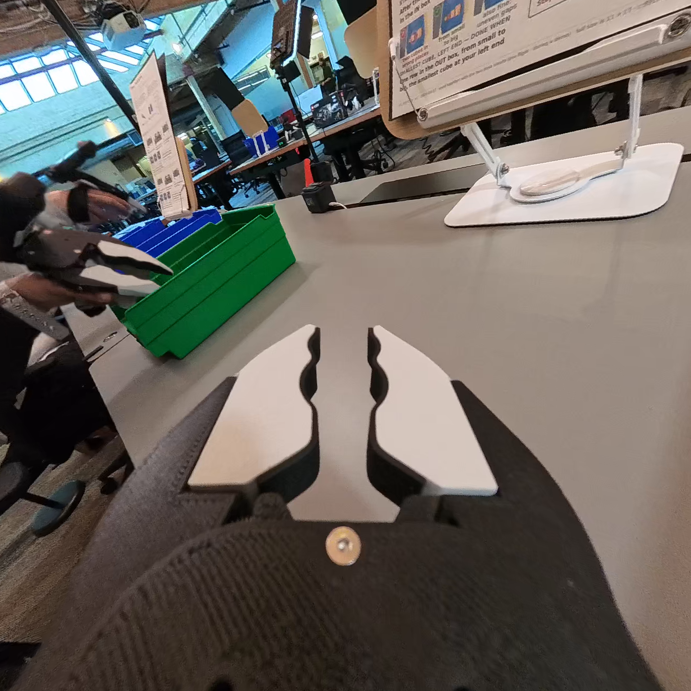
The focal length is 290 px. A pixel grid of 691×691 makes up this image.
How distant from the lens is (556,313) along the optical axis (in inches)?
9.50

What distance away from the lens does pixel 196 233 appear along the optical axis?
0.588 meters

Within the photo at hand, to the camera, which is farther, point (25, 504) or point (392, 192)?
point (25, 504)

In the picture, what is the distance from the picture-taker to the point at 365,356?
29.4 centimetres

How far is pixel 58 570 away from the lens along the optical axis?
3.796 feet

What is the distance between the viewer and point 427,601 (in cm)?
4.4

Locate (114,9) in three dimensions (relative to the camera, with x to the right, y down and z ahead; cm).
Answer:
(-328.6, -477.9, 412.0)

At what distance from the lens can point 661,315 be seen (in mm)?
206

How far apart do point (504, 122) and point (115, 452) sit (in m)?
4.226

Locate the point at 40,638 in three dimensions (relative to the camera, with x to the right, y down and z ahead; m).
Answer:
(-1.038, 0.999, 0.987)

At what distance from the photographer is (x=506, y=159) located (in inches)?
19.76

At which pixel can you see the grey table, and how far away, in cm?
[486,299], 28.5 cm

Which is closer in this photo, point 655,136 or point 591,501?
point 591,501

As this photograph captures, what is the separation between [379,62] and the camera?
0.351 metres

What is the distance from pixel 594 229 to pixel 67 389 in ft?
3.920

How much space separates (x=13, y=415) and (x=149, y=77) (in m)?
1.097

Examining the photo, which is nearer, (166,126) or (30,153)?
(166,126)

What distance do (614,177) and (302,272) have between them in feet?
1.397
